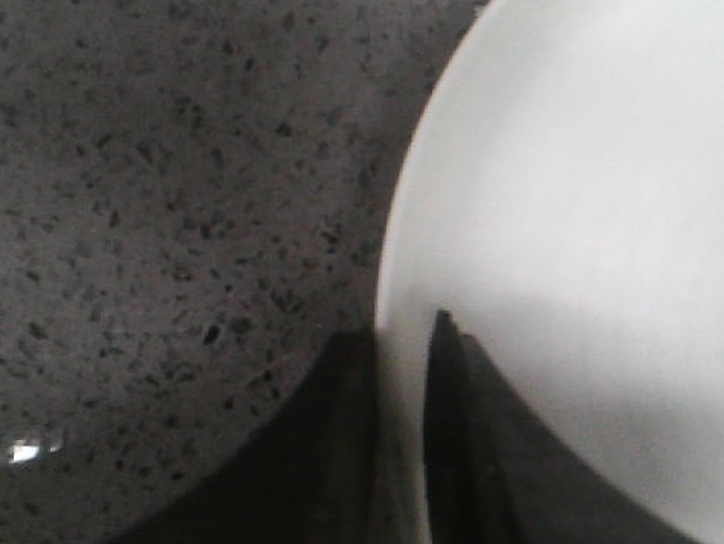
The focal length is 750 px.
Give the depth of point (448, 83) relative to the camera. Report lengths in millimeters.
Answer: Depth: 137mm.
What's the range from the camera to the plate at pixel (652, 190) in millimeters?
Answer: About 146mm.
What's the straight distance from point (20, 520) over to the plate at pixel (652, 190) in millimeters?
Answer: Close to 127mm.
